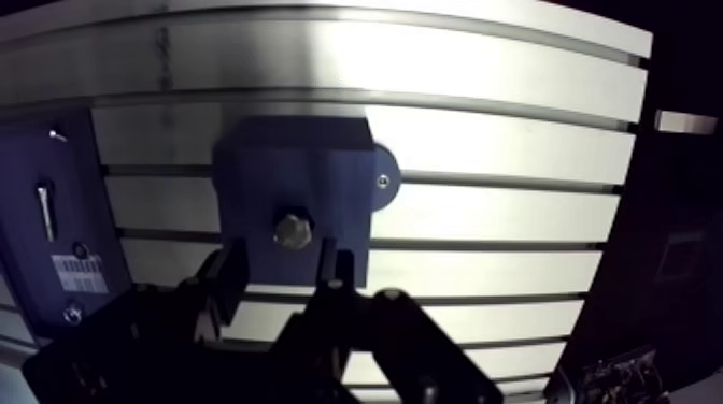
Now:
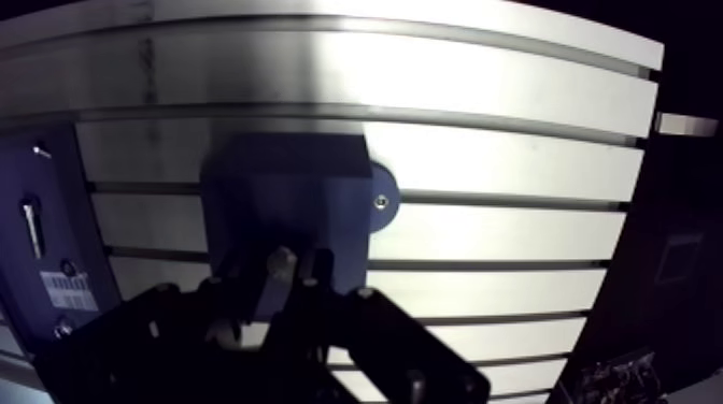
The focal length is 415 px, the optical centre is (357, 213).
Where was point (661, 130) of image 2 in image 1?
[660, 128]
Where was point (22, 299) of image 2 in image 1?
[32, 283]
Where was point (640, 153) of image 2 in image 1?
[632, 137]
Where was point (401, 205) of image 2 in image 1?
[402, 185]
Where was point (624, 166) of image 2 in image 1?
[617, 150]
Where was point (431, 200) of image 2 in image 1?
[432, 181]
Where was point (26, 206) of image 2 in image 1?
[41, 189]
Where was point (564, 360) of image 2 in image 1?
[563, 343]
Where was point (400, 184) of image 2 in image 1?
[401, 165]
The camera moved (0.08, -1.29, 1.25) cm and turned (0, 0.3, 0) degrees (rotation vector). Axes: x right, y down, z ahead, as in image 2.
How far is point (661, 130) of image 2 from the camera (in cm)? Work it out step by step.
Same point in image 1: (660, 128)
Lens distortion: too large to triangulate
Depth ≈ 120.5 cm
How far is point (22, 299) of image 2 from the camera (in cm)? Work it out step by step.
Same point in image 1: (32, 283)
Lens distortion: too large to triangulate
Depth ≈ 26.9 cm
